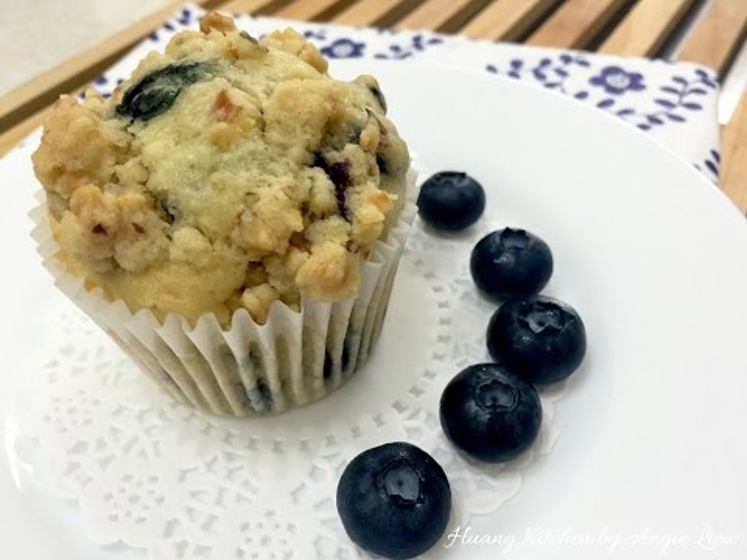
The scene depth at the white paper cupcake liner is 219 millimetres.
The depth of the blueberry muffin is 209 millimetres.
In this image, the depth of point (618,131) is roughly 274 millimetres.
Point (739,238) appears at a camera distance of 244 millimetres.
